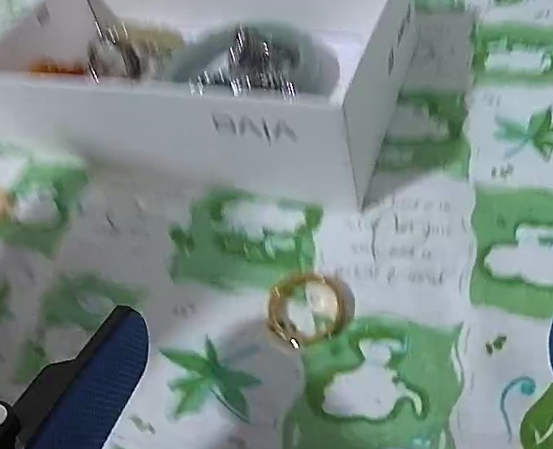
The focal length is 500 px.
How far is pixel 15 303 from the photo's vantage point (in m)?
0.163

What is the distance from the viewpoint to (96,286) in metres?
0.159

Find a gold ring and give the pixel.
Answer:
(310, 309)

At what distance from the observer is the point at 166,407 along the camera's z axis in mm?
131

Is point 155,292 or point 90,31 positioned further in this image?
point 90,31

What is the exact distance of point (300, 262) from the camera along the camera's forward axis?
0.486 feet

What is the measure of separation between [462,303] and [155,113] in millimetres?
106

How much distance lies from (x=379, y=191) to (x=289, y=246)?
3.4 centimetres

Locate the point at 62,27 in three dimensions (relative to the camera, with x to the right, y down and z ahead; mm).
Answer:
(-120, -102, 238)

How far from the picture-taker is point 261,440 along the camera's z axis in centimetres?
12.0

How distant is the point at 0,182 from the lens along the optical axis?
0.203 metres

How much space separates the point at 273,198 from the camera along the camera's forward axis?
0.534 feet

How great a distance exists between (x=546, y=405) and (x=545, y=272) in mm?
39

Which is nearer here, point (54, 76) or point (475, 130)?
point (475, 130)

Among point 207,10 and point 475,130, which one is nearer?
point 475,130

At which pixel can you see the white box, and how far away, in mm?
(222, 122), 141 mm

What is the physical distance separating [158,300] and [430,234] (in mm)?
85

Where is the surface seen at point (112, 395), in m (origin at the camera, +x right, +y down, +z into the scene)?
(-0.036, 0.036, 0.098)

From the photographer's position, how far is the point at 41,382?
8.3cm
